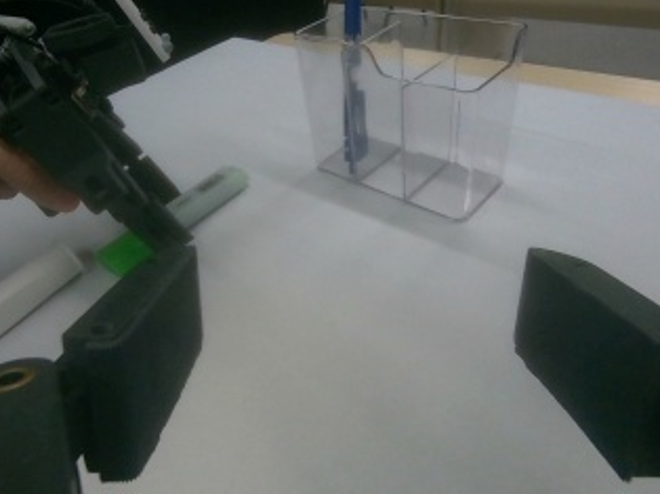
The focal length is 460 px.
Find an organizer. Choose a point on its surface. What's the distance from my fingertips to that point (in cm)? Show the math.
Where the fingertips would meet: pixel (352, 268), depth ≈ 11.2 cm
Organizer: pixel (410, 89), depth ≈ 25.1 cm
Ahead = object depth - fingertip depth = 25.1 - 11.2 = 13.9 cm
Right of the fingertips ≈ 4.3 cm
Down from the fingertips ≈ -9.1 cm
Straight-line distance = sqrt(ahead^2 + right^2 + down^2) = sqrt(13.9^2 + 4.3^2 + (-9.1)^2) = 17.2 cm
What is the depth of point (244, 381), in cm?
22.1
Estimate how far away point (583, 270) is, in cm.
8.6
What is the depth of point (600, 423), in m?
0.076
